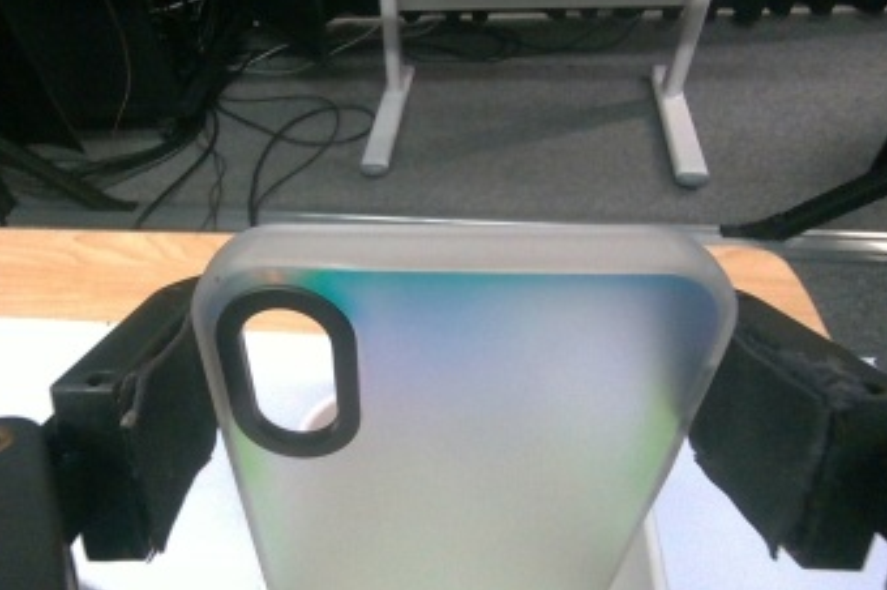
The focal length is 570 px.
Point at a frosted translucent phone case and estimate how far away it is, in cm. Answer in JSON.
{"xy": [528, 338], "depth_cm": 6.9}
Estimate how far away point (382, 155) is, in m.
1.431
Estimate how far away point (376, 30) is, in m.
1.881
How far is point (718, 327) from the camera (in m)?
0.068
